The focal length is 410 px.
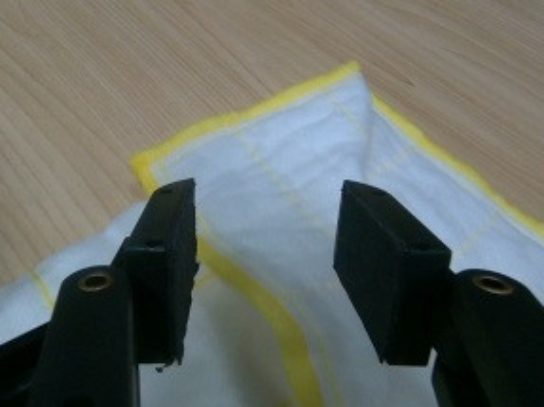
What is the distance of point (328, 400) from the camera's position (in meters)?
0.135

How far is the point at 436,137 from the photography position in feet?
0.709

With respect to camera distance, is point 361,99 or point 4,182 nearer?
point 4,182

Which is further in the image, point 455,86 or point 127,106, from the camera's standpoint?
point 455,86

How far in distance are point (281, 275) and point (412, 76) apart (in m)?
0.154

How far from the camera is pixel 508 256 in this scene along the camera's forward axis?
0.574 ft

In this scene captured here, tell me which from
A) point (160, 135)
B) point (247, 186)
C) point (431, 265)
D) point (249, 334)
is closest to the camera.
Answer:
point (431, 265)

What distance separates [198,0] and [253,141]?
12.7 cm

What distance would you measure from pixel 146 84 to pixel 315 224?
0.111 metres

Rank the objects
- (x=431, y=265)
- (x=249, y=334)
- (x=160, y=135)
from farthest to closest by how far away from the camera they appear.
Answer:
(x=160, y=135) > (x=249, y=334) > (x=431, y=265)

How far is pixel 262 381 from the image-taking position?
0.131 m

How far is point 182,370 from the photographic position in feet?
0.418

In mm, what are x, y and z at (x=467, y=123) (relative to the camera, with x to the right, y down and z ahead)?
(101, -42, 226)

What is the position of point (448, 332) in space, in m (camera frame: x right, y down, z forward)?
(0.029, 0.021, 0.072)

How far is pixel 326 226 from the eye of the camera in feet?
0.528

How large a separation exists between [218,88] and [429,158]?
10.7cm

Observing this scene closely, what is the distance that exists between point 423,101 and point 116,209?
17.0 centimetres

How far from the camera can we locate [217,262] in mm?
144

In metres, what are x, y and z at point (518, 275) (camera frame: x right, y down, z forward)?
(0.095, 0.028, 0.171)

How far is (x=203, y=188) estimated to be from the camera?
0.521 feet

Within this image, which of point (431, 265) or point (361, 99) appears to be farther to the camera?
point (361, 99)

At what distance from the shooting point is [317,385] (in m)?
0.135

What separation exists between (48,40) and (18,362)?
7.84 inches
